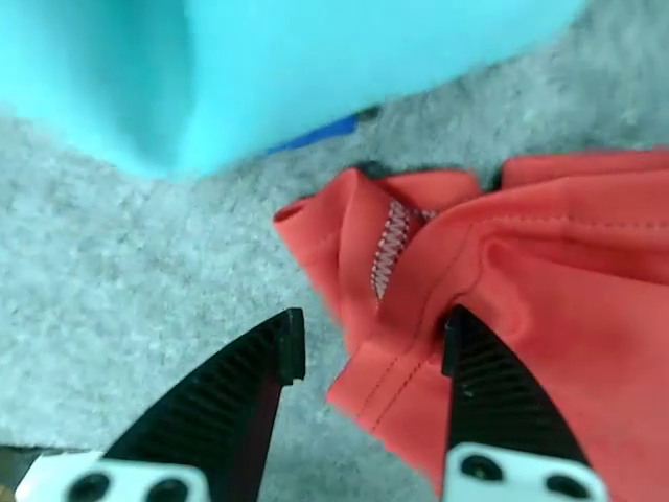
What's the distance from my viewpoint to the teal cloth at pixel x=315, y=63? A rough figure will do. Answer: 6 cm.
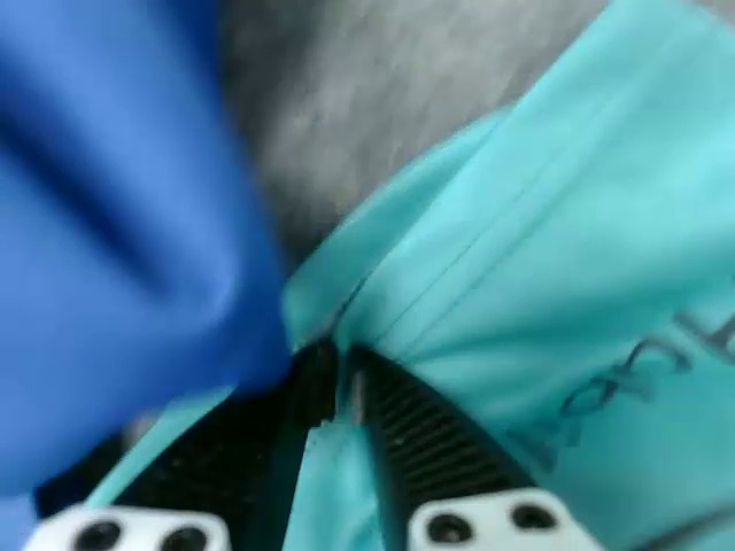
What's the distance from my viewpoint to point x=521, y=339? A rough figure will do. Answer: 12 cm.
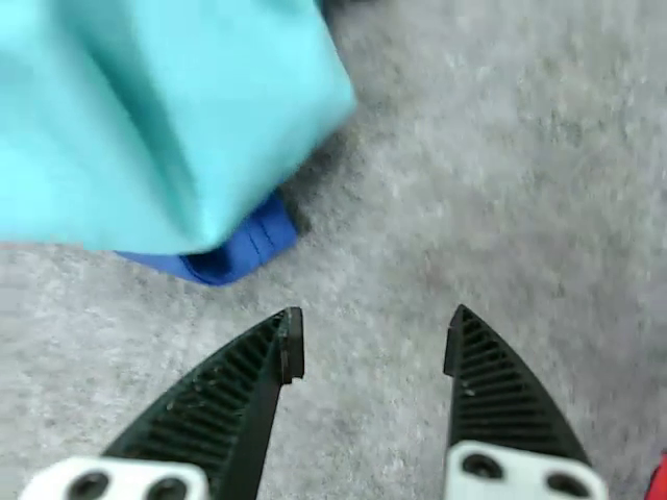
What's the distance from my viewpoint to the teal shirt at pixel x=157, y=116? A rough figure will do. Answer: 11 cm.
